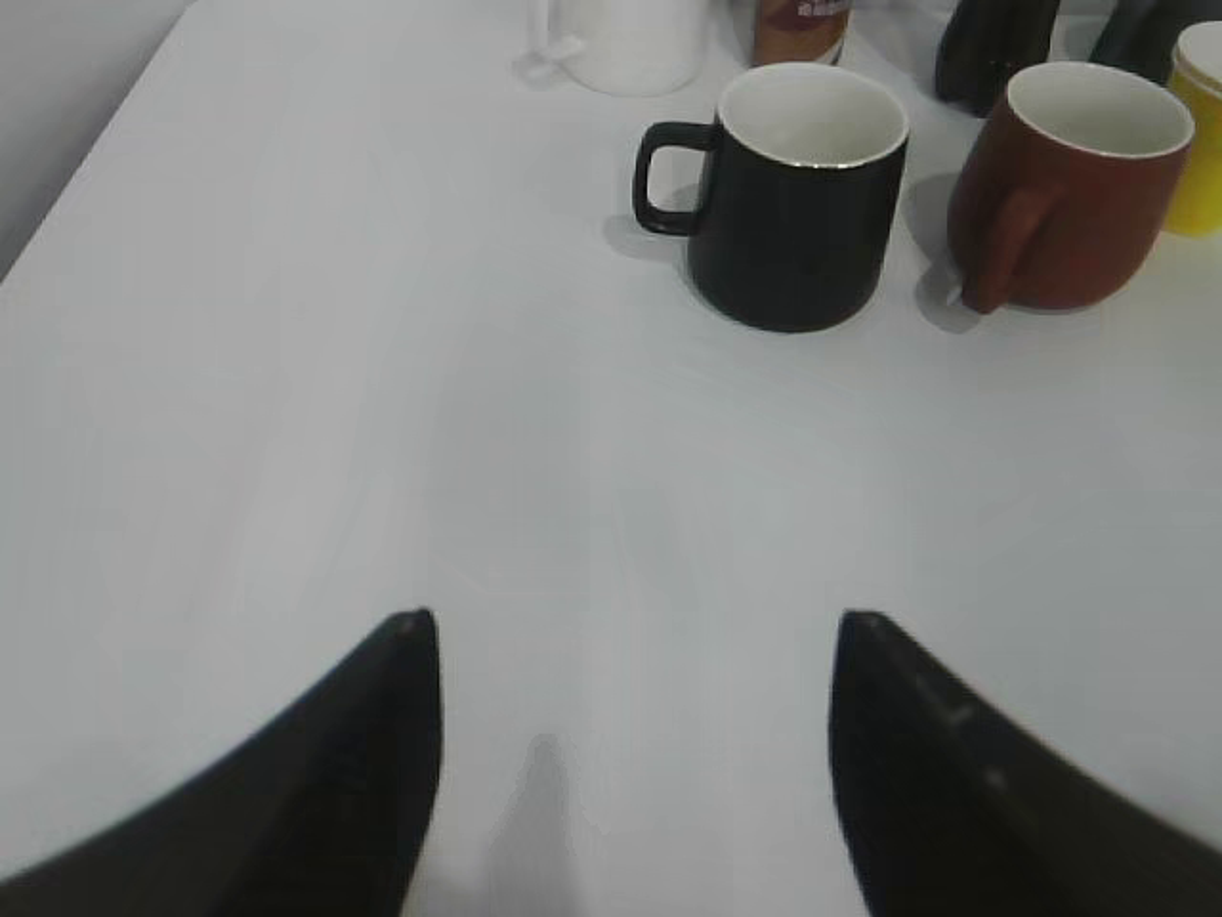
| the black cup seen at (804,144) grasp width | 11.3 cm. |
